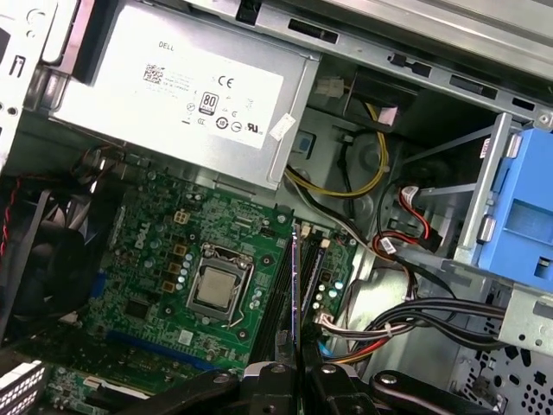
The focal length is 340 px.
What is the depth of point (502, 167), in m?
0.188
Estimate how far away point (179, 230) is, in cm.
33.0
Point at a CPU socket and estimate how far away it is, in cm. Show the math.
Pixel: (225, 270)
Edge pixels: (211, 318), (230, 250)
Apparent size = sqrt((230 - 211)**2 + (318 - 250)**2) = 71 px
Real size ~ 6.7 cm
Depth = focal length * real size / apparent size = 340 * 6.7 / 71 = 32.1 cm
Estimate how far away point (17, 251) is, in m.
0.185
